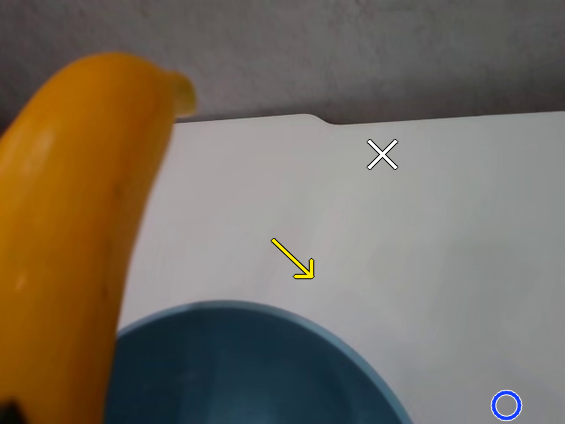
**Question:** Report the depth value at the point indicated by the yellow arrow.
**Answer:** Roughly 42.9 cm

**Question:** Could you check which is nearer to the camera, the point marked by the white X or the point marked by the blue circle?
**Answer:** The point marked by the blue circle

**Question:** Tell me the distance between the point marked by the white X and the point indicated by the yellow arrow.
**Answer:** Roughly 15.0 cm

